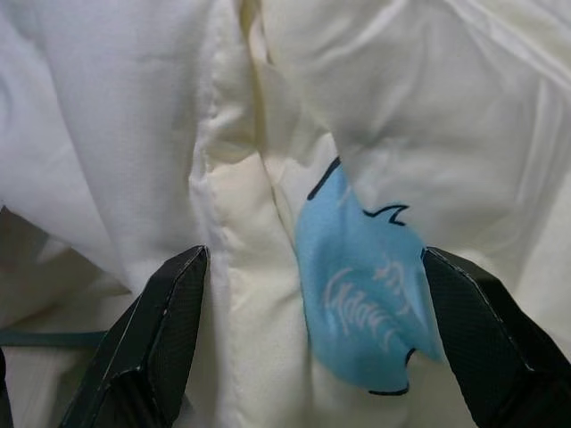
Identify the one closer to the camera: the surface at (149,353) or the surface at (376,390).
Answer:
The surface at (149,353).
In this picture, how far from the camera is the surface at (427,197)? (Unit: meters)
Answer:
0.11 m.
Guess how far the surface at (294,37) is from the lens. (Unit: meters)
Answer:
0.10 m.
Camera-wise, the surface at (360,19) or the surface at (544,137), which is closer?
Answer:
The surface at (360,19).
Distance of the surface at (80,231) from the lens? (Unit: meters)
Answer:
0.12 m.
